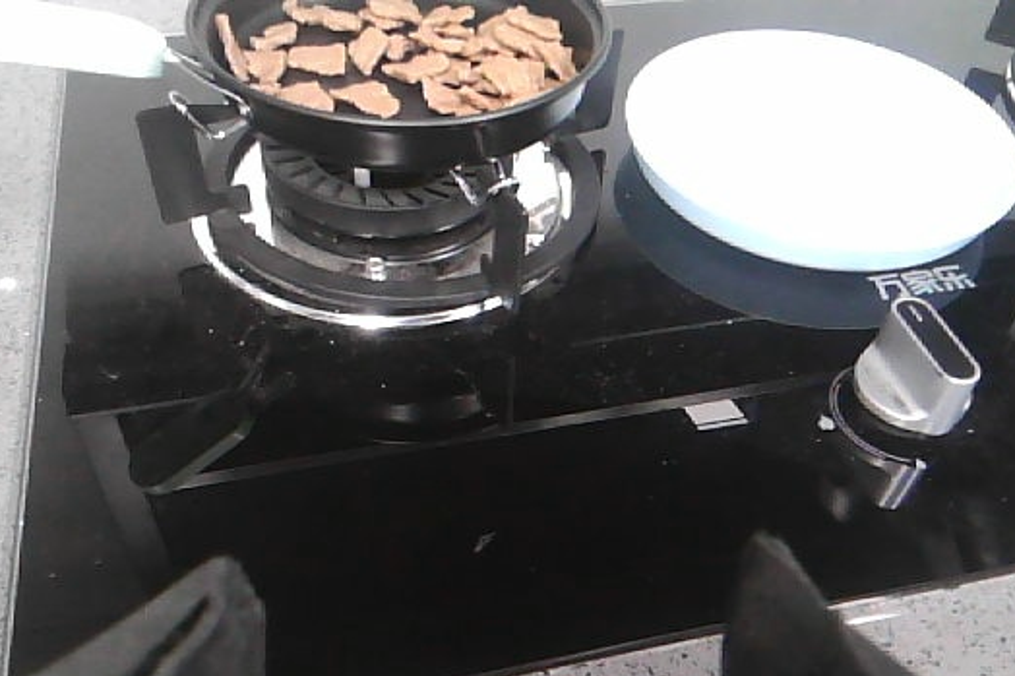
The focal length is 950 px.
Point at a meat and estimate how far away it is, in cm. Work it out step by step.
Position in the image: (372, 97)
Edge pixels: (340, 89), (400, 104)
Apparent span = sqrt((400 - 340)^2 + (104 - 89)^2) = 62 px
Physical span: about 2.5 cm
Distance from the camera = focal length * physical span / apparent span = 950 * 2.5 / 62 = 38.3 cm
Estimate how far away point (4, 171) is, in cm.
44.6
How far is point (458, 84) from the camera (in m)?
0.378
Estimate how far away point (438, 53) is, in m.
0.391
